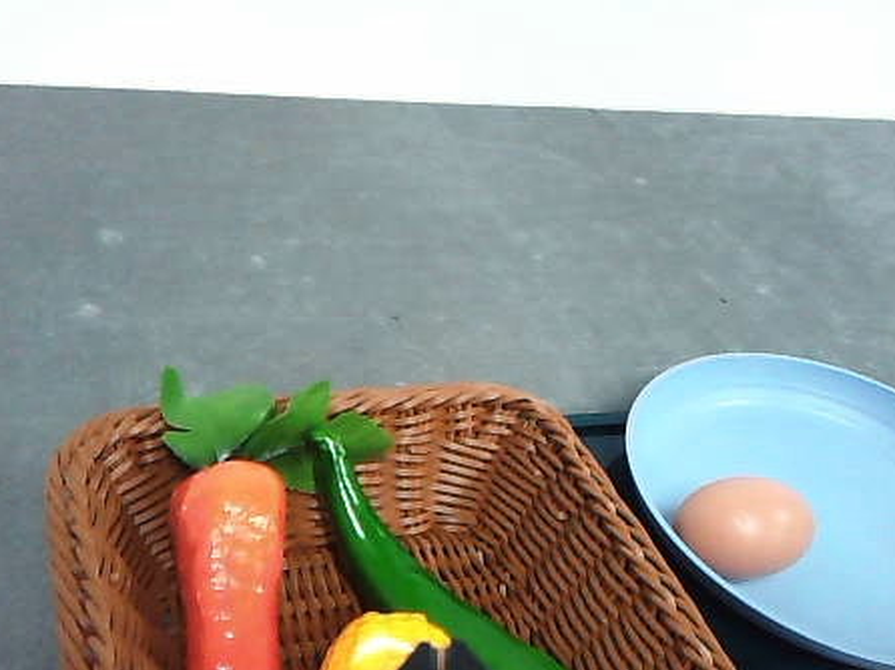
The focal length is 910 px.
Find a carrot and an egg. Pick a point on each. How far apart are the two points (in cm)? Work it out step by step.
Carrot: at (229, 506), depth ≈ 29.5 cm
Egg: at (745, 524), depth ≈ 39.5 cm
Offset across the image ≈ 19.9 cm
Depth offset = 39.5 − 29.5 = 10.0 cm
Straight-line distance = √(offset across the image² + depth offset²) = √(19.9² + 10.0²) = 22.3 cm
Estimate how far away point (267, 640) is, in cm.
28.8
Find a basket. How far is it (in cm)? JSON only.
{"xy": [492, 486], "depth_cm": 38.3}
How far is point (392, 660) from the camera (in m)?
0.279
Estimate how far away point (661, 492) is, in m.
0.440
